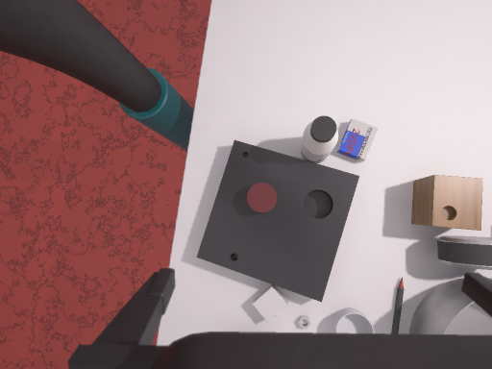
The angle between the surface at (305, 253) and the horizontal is 0°.
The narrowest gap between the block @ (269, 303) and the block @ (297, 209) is 0.2 inches.
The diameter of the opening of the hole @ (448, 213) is 0.7 inches.
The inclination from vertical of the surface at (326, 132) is 90°.
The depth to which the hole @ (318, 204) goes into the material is 1.0 inches.
